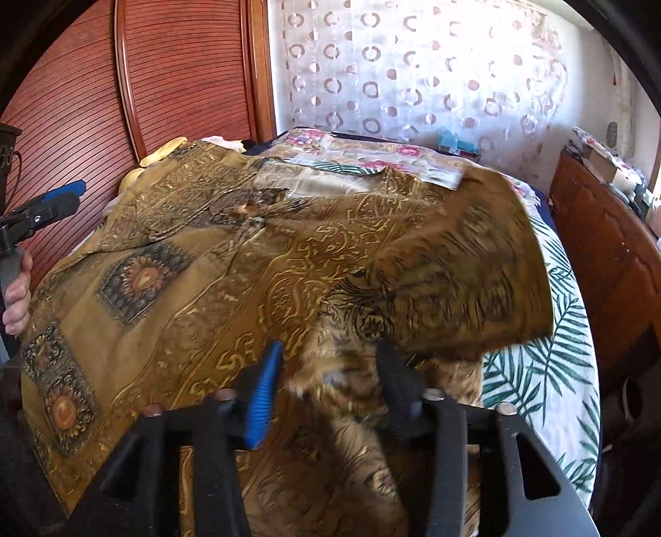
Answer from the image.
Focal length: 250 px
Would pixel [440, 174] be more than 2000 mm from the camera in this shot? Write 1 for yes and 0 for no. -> 0
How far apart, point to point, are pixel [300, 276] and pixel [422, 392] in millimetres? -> The segment joining pixel [300, 276] and pixel [422, 392] has a length of 137 mm.
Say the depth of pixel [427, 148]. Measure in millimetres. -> As far as I can tell, pixel [427, 148] is 1189 mm from the camera.
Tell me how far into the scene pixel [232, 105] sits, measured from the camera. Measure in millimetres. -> From the viewpoint of this photo, pixel [232, 105] is 987 mm away.
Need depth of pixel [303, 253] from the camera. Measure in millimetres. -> The camera is separated from pixel [303, 253] by 218 mm.
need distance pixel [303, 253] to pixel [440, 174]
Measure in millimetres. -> The distance of pixel [303, 253] from pixel [440, 174] is about 1049 mm.
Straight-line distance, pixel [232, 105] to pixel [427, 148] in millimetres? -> The actual distance between pixel [232, 105] and pixel [427, 148] is close to 1042 mm.
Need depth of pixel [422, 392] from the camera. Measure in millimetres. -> The estimated depth of pixel [422, 392] from the camera is 77 mm.
